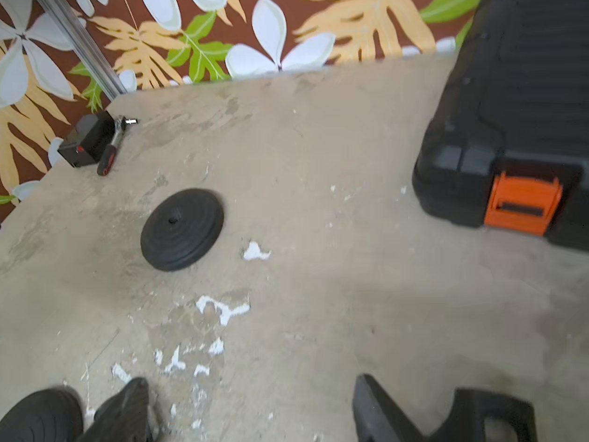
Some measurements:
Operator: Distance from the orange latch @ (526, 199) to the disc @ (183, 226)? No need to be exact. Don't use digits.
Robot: thirty-one centimetres
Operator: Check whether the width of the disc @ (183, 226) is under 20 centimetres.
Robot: yes
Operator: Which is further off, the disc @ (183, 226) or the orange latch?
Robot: the disc
